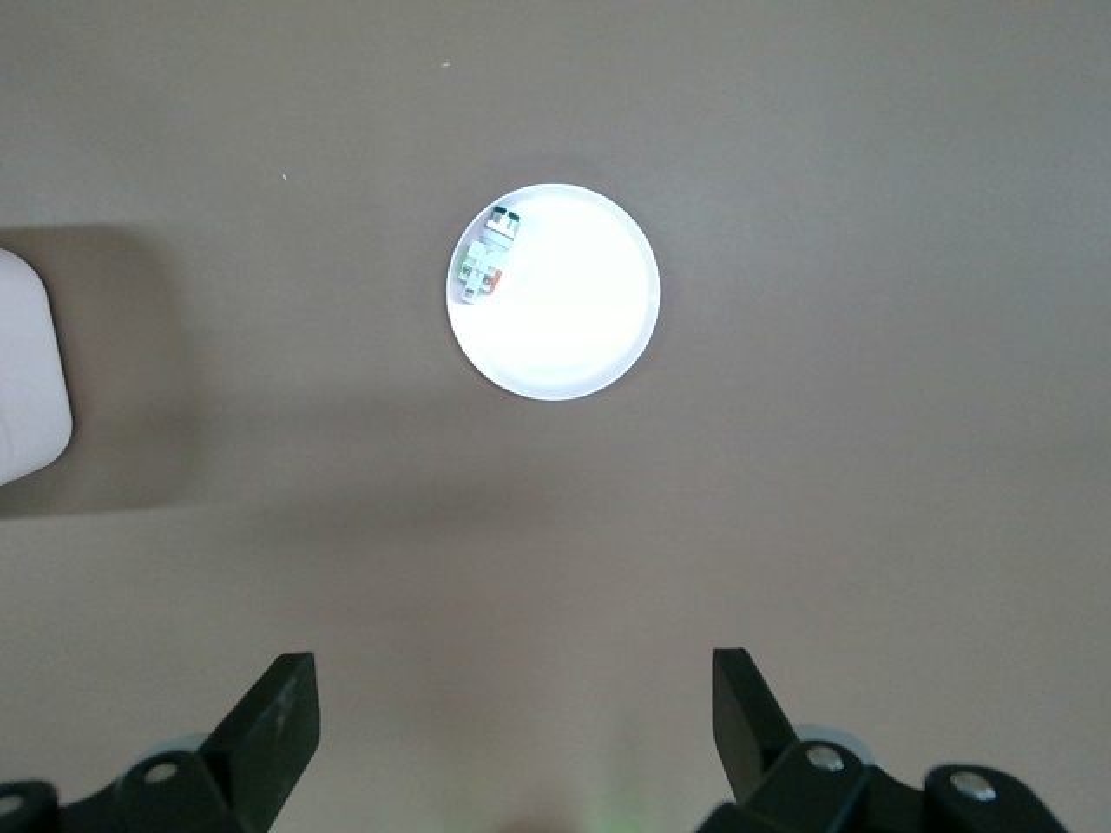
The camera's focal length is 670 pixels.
Q1. What's the distance from my viewpoint to the plate (centimetres)? Format: JSON
A1. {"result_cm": 59.8}

Q2. Verify: width of the plate > 30 centimetres? Format: JSON
A2. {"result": false}

